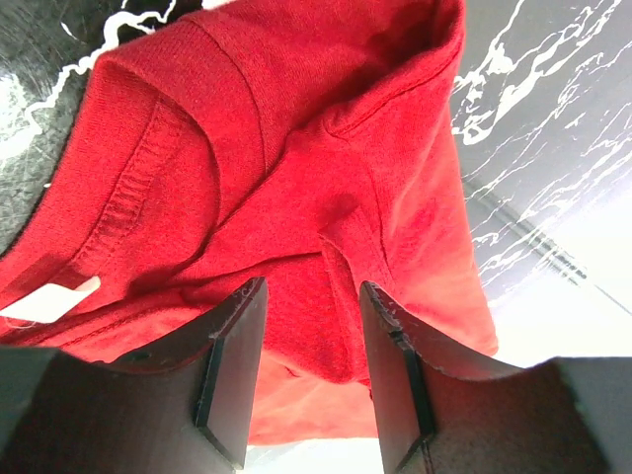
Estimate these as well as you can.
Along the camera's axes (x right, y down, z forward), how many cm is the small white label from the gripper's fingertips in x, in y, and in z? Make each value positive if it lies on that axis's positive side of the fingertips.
(-8.9, 0.1, -2.0)
